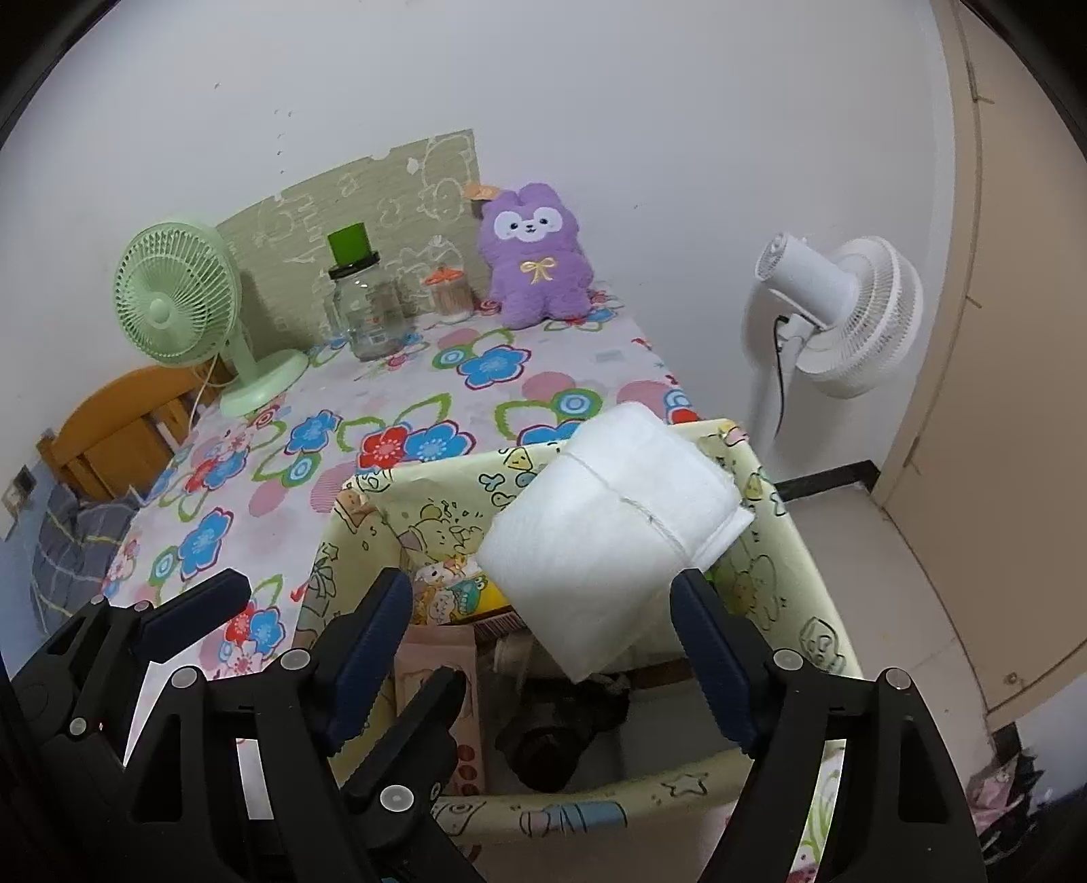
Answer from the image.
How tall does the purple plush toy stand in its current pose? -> approx. 15.2 centimetres
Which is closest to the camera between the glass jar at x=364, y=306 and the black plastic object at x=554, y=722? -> the black plastic object
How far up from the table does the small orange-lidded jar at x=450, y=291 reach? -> approx. 7.8 centimetres
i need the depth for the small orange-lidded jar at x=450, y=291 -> approx. 54.1 centimetres
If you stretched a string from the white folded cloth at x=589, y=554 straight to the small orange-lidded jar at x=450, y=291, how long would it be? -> approx. 51.2 centimetres
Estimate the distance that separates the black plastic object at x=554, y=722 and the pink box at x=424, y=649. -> approx. 7.1 centimetres
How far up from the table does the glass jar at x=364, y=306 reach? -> approx. 12.1 centimetres
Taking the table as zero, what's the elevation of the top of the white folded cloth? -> approx. 12.6 centimetres
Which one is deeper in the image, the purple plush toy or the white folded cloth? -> the purple plush toy
